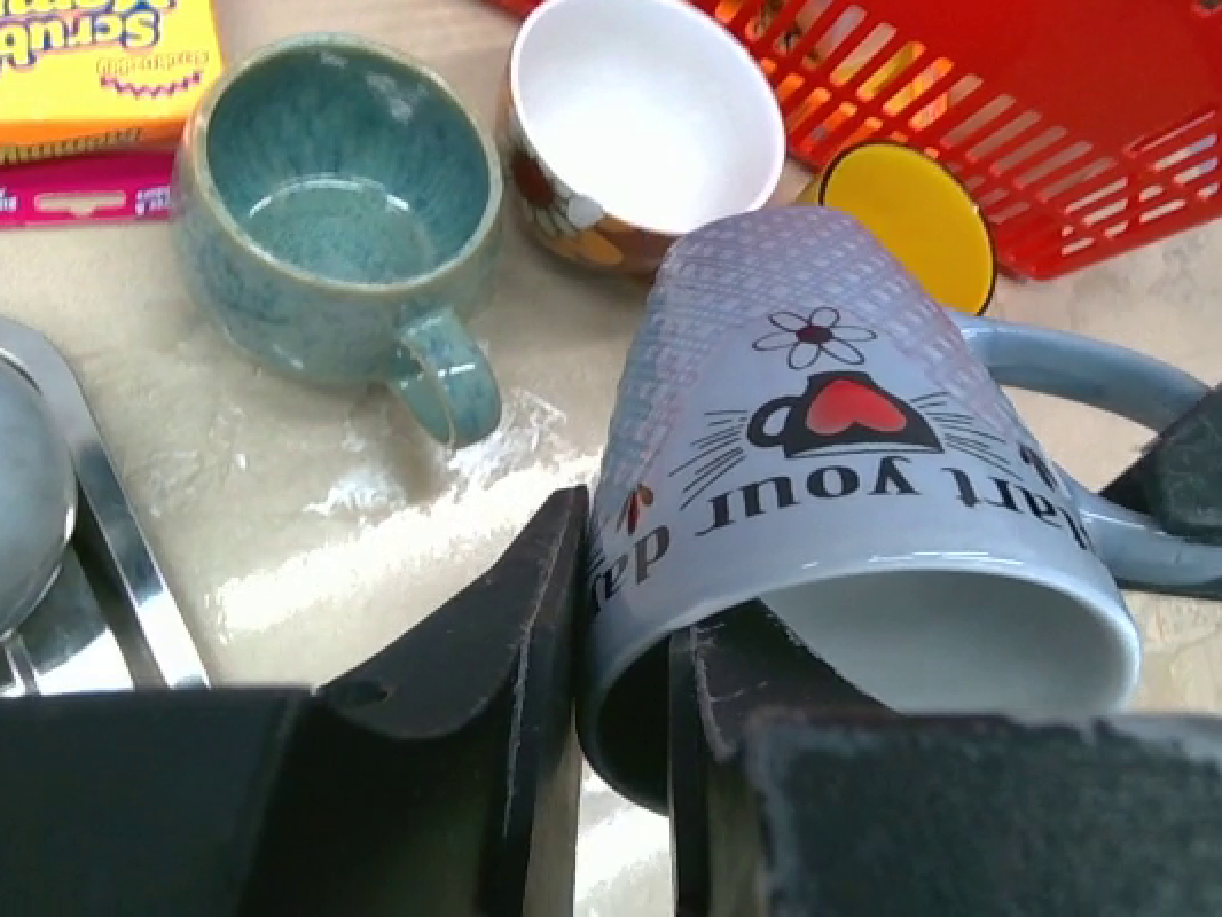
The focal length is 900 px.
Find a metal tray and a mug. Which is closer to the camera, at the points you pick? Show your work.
Metal tray: at (108, 631), depth ≈ 27.6 cm
Mug: at (338, 184), depth ≈ 34.9 cm
Compare the depths: 27.6 < 34.9
Closer to the camera: metal tray
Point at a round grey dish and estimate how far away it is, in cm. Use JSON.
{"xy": [3, 457], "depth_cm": 21.6}
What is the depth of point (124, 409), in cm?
30.1
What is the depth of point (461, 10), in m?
0.415
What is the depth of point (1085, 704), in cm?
11.7
